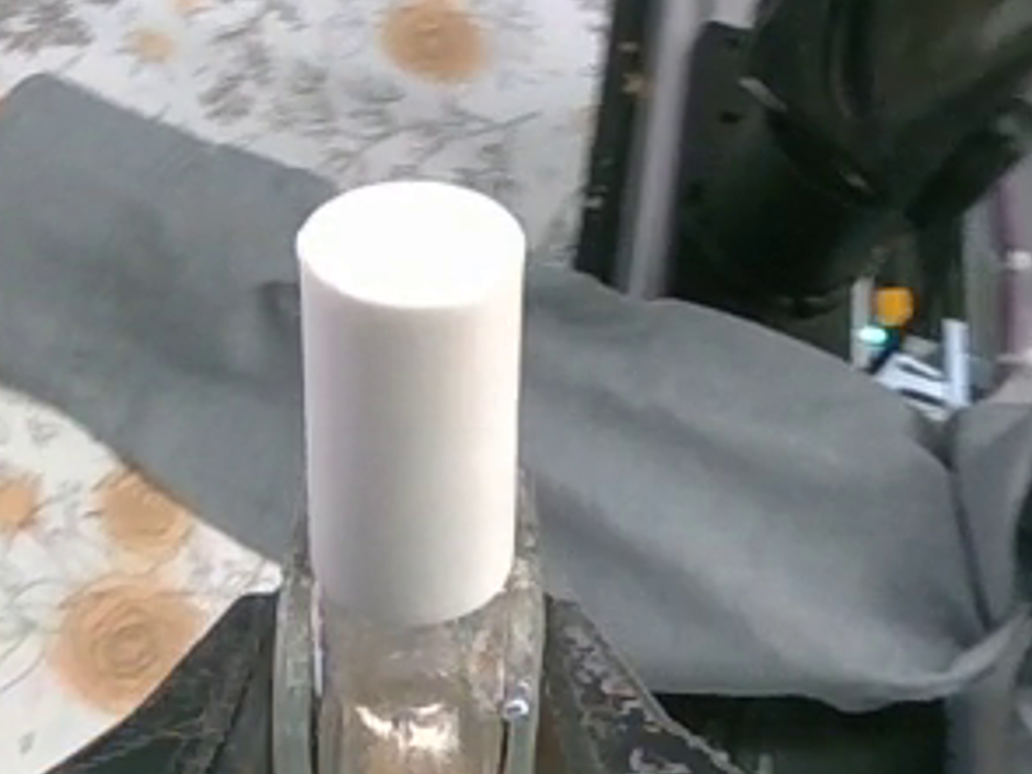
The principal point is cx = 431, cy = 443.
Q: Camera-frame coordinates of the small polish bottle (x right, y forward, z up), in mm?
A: (-2, 112, -11)
